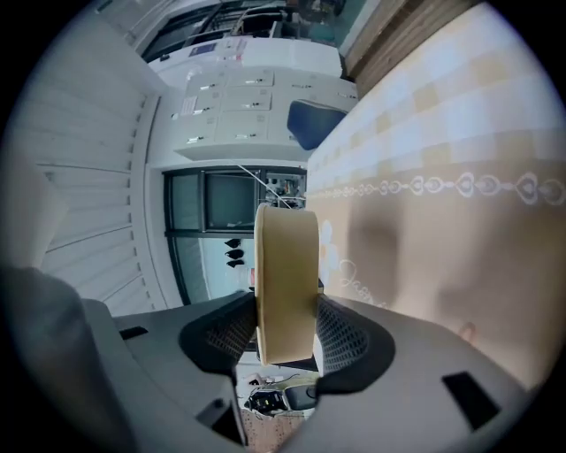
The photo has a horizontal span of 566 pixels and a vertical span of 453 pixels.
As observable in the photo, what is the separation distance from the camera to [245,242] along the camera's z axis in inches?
97.26

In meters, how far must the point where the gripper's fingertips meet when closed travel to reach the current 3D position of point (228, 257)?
2.65

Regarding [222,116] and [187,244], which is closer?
[222,116]

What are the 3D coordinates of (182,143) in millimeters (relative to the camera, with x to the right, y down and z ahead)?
(-1192, -970, 1186)

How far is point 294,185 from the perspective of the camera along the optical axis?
2.59 meters

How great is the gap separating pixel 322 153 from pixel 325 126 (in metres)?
0.69

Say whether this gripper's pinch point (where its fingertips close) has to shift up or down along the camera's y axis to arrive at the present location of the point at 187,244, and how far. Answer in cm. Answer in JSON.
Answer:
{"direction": "down", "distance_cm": 32.4}

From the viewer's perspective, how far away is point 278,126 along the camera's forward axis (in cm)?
126.3

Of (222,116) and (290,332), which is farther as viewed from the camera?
(222,116)

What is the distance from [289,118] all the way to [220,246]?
7.827 ft

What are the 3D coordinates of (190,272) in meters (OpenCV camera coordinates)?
(-2.164, 1.052, 2.616)

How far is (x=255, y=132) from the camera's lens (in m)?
1.25

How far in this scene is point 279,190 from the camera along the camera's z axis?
2.52 m

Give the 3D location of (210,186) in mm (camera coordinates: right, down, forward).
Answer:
(-1396, -769, 2283)

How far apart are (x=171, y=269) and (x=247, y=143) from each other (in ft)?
9.96

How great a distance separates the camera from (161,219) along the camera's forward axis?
84.71 inches

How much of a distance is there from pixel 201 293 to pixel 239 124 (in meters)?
3.47

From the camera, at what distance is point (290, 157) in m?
1.72

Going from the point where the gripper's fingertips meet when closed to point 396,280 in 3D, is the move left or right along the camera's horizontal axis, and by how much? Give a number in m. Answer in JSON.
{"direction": "right", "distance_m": 0.207}

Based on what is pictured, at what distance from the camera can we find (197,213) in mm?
2444

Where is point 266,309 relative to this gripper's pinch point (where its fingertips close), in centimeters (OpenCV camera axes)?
(-0.8, 1.3, -0.9)

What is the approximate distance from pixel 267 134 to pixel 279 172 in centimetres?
120.1

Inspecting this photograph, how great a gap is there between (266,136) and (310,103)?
2.038 ft

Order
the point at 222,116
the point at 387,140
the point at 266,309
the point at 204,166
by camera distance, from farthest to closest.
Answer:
the point at 204,166, the point at 222,116, the point at 387,140, the point at 266,309

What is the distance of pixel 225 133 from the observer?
122.1cm

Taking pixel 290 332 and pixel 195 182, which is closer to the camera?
pixel 290 332

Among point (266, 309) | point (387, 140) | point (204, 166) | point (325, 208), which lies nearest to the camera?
point (266, 309)
